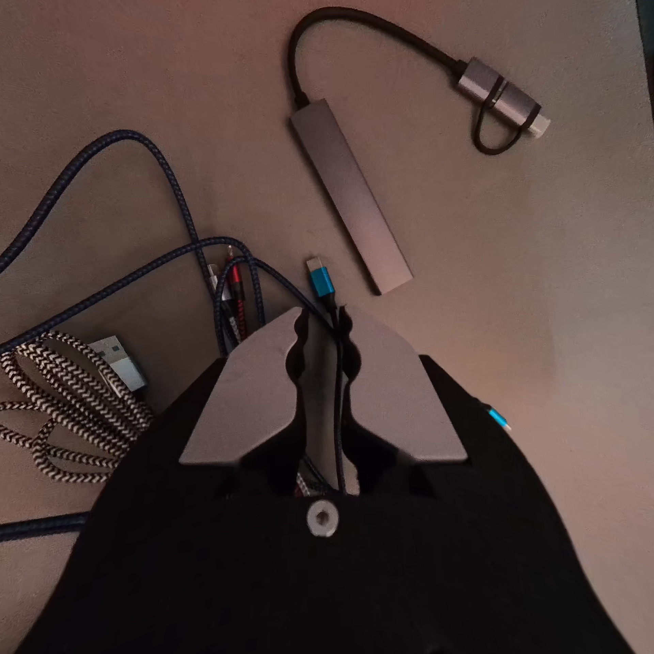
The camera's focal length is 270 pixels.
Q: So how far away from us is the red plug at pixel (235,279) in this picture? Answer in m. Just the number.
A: 0.139
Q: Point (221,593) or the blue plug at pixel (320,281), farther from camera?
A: blue plug at pixel (320,281)
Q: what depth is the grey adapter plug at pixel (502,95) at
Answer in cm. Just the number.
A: 15.6
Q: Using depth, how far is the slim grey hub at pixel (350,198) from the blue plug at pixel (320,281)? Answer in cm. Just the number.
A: 4.9
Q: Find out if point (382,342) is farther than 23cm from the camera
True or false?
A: False.
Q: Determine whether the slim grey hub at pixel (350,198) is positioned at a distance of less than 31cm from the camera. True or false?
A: True.
